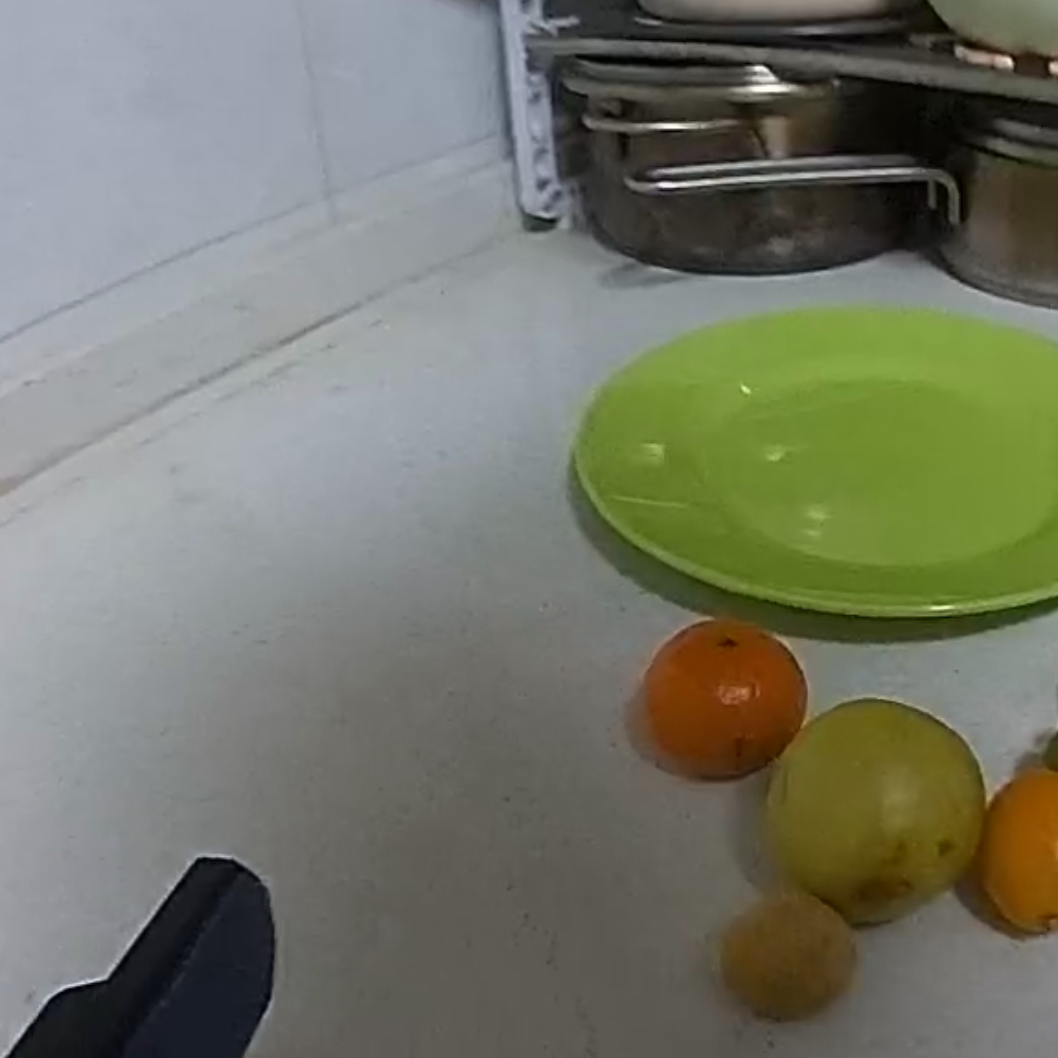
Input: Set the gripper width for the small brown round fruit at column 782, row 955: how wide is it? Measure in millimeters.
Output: I'd estimate 28 mm.
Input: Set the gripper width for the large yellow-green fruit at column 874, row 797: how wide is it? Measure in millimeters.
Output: I'd estimate 47 mm.
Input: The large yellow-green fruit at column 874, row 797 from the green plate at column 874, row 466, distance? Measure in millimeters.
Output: Around 204 mm, point to point.
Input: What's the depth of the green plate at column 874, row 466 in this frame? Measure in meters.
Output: Roughly 0.416 m from the viewpoint.
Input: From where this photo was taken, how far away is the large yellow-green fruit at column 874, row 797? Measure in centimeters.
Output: It's 23.4 cm away.
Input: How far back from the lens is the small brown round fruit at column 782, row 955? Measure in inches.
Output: 8.9 in or so.
